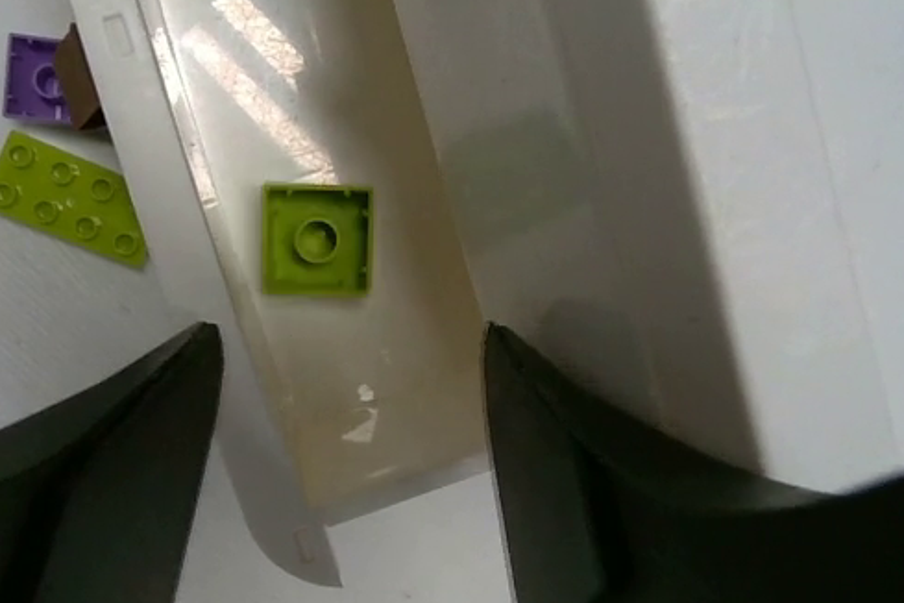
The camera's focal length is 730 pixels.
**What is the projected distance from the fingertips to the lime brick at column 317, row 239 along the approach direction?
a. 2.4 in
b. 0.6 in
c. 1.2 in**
a. 2.4 in

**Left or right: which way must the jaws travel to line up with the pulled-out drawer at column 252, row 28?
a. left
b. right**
a. left

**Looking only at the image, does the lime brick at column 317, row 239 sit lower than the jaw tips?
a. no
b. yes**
a. no

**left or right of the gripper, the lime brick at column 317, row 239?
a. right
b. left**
b. left

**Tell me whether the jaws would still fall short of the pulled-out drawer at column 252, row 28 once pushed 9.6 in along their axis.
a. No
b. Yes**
a. No

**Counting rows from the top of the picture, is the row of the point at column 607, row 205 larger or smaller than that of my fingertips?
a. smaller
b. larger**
a. smaller

